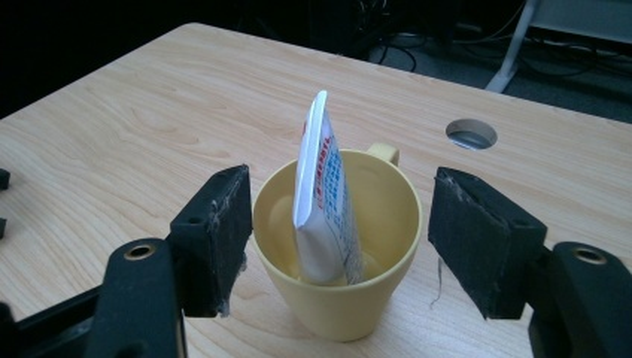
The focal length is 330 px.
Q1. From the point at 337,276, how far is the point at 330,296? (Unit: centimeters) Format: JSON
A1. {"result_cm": 1.1}

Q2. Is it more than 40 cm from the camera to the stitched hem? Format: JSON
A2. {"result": null}

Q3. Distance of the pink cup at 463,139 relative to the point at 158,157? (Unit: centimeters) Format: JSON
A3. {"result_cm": null}

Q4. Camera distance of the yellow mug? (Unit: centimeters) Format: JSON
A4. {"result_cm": 15.3}

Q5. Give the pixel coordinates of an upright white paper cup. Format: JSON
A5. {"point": null}

